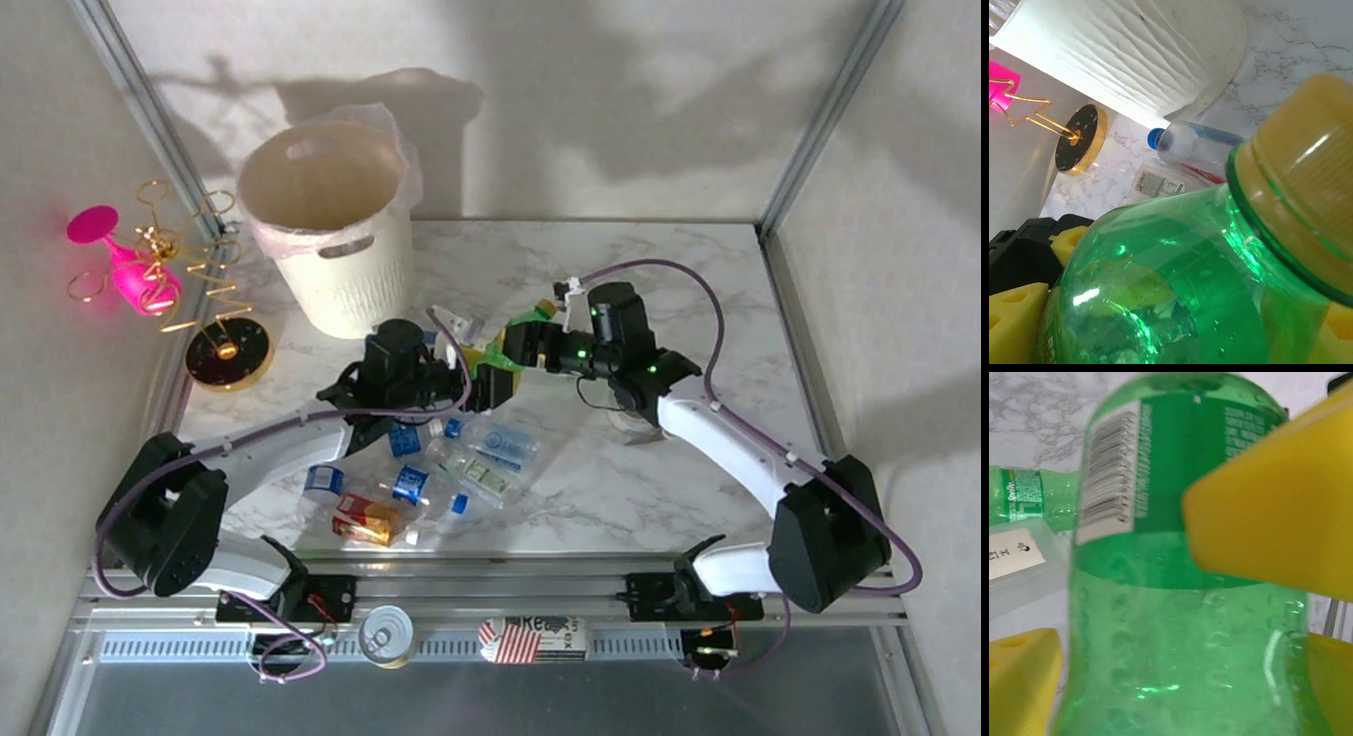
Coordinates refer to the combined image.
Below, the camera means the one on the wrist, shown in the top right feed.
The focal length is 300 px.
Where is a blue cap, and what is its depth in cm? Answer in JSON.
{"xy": [1154, 138], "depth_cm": 39.5}
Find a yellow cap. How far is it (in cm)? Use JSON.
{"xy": [1326, 182], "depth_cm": 5.4}
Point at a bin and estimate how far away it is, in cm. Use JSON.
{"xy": [1125, 53], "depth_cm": 30.8}
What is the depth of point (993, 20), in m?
0.269
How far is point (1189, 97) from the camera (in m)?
0.378
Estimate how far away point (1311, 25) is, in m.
0.332
